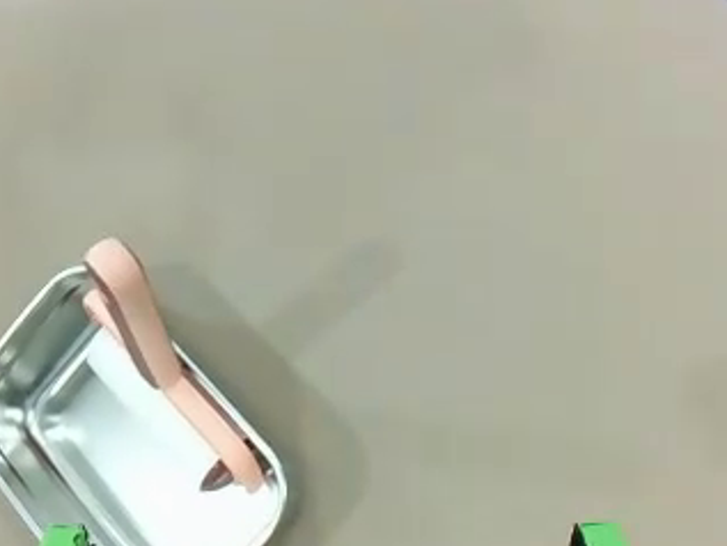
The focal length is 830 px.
Could you estimate how far pixel <705, 209> is from the camera? I need it in mm. Return JSON.
Answer: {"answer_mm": 414}
Depth of pixel <544, 35> from the viewer? I need it in mm. Return JSON.
Answer: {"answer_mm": 457}
I want to know how far pixel <423, 517> is from the camera. I need it in mm. Return JSON.
Answer: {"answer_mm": 414}
What's the depth to pixel <425, 303>? I need it in mm. Return JSON.
Answer: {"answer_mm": 439}
What's the depth to pixel <163, 203>? I need it in mm. Return JSON.
Answer: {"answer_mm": 492}
How far apart, point to point, are pixel <705, 209> and pixel <28, 462>? I need it in mm. Return JSON.
Answer: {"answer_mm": 405}
